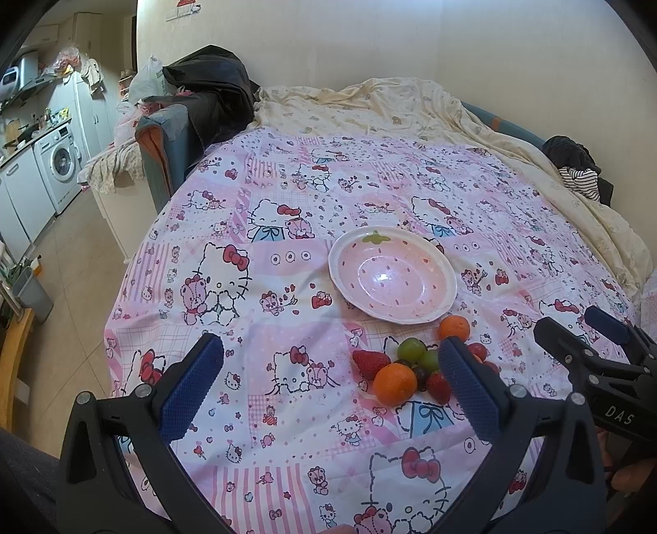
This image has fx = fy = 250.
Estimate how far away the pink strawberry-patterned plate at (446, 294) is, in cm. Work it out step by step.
Real size ~ 20.0 cm
Edges: (329, 252), (455, 298)
Size in the image = sqrt((455 - 329)**2 + (298 - 252)**2) = 134 px
Depth = focal length * real size / size in the image = 250 * 20.0 / 134 = 37.3 cm
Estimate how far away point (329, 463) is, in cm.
16.5
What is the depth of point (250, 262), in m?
0.348
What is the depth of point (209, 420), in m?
0.189
